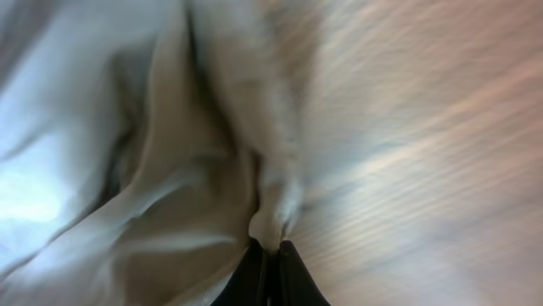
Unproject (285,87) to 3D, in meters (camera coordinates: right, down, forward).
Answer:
(0.006, -0.030, 0.127)

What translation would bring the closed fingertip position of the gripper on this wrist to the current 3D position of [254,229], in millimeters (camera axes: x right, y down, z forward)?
(-9, 7, 55)

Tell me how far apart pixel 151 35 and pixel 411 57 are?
11.4 cm

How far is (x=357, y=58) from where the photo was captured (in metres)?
0.12

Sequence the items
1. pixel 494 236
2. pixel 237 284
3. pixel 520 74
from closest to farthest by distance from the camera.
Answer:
1. pixel 237 284
2. pixel 520 74
3. pixel 494 236

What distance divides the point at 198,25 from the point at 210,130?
48 millimetres

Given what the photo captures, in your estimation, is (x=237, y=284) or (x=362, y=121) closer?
(x=237, y=284)

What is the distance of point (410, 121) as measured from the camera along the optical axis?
0.13 meters

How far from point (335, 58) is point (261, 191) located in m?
0.07

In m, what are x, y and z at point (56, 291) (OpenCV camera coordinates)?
(-0.151, 0.096, 0.191)

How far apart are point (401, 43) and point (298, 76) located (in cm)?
4.6

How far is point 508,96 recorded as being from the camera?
12.8cm

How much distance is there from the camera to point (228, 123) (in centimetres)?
13.5

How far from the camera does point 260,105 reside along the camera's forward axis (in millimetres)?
130

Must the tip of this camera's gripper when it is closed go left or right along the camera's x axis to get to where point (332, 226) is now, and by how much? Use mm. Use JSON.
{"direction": "right", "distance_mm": 36}

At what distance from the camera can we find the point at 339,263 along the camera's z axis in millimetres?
176

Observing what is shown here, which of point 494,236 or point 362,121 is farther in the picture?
point 494,236

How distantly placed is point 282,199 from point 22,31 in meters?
0.14

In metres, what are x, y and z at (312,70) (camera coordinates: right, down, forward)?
(0.018, -0.037, 0.123)

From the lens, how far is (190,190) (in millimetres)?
152

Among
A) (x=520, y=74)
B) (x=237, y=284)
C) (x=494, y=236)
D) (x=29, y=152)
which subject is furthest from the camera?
(x=494, y=236)

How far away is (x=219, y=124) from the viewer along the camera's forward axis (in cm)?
13.7

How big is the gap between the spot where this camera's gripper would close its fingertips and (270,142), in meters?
0.06

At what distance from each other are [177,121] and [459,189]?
15.5 centimetres

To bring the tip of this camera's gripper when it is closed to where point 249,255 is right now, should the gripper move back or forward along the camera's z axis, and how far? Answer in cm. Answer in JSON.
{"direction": "back", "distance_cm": 1.7}

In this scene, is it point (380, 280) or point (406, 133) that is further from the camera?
point (380, 280)

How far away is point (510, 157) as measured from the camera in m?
0.14
